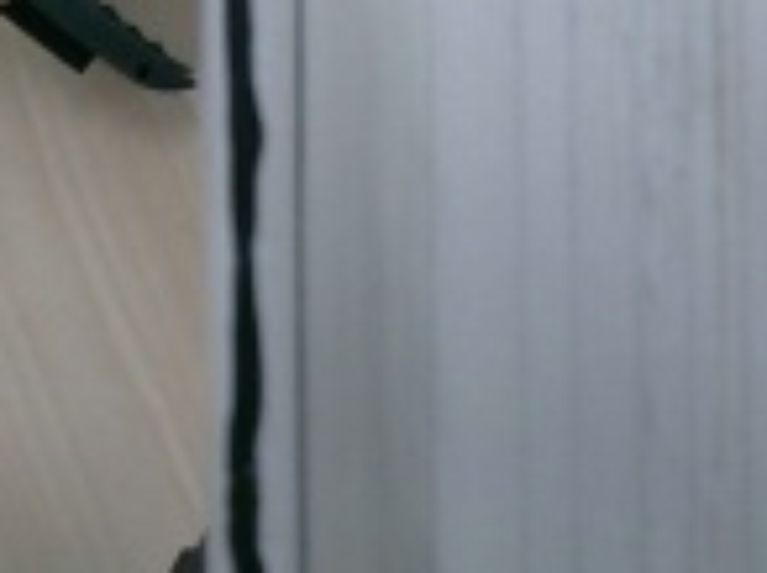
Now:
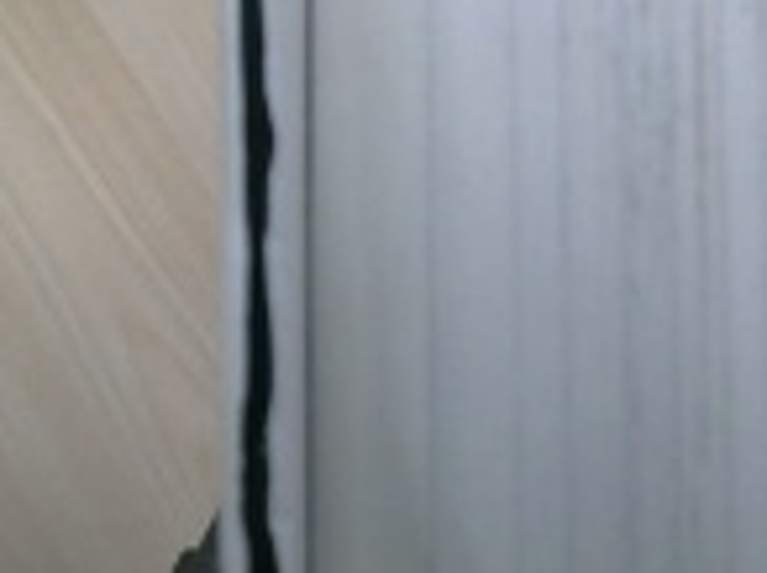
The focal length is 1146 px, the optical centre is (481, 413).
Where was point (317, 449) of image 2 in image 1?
moved
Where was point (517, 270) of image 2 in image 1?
moved
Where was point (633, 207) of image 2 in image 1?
moved
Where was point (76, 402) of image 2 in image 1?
out of view
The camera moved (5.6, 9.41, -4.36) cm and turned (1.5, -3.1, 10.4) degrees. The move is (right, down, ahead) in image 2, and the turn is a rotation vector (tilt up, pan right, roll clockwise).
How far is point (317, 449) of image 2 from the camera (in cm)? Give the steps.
Same point in image 1: it moved, so can't triangulate
Depth by eye ≈ 6.5 cm
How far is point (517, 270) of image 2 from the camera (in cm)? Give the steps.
Same point in image 1: it moved, so can't triangulate
Depth by eye ≈ 6.5 cm
